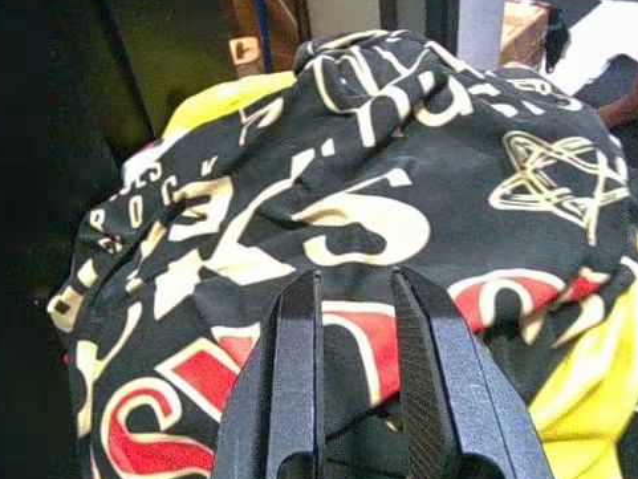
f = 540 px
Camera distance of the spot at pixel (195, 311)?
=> 20.8 cm, roughly.
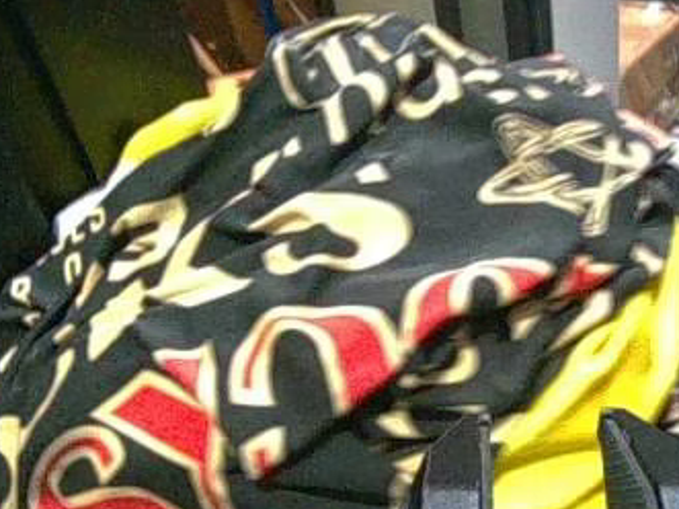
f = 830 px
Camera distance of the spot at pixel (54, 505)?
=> 28.1 cm, roughly.
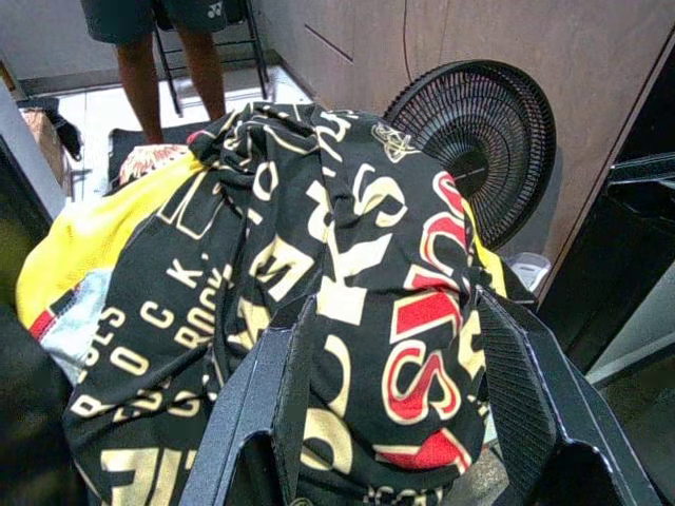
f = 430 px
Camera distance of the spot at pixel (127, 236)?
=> 29.7 cm, roughly.
